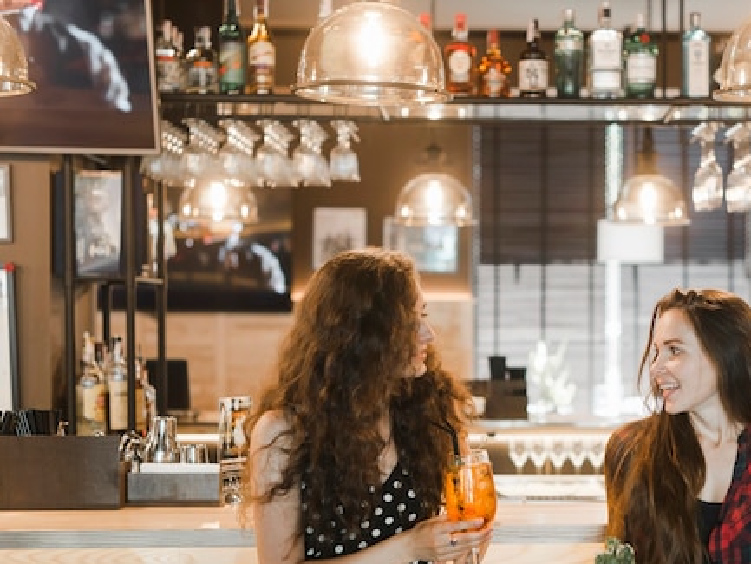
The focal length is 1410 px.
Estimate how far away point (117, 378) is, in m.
4.742
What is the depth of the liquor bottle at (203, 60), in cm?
460.5
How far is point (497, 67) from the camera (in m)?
4.738
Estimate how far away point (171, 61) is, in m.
4.566
